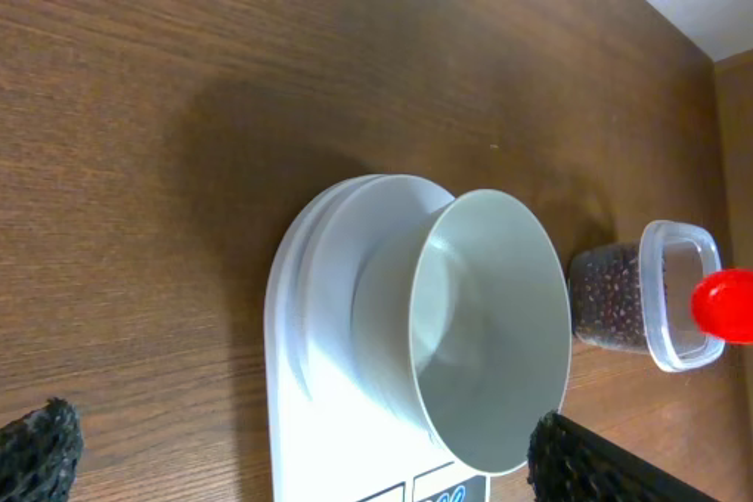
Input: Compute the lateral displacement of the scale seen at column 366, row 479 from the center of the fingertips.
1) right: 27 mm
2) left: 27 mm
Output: 1
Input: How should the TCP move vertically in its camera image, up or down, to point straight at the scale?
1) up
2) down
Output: 2
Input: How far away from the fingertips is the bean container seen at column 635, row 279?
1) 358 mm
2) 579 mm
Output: 1
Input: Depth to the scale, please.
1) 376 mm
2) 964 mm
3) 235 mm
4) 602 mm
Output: 3
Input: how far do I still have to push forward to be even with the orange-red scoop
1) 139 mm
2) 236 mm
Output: 2
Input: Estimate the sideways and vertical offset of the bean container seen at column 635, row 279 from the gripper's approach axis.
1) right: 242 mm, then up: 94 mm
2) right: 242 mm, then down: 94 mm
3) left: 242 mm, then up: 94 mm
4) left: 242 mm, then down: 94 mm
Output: 2
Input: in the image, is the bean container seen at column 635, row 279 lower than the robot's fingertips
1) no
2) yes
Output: 1
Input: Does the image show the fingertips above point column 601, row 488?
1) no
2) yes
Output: 2
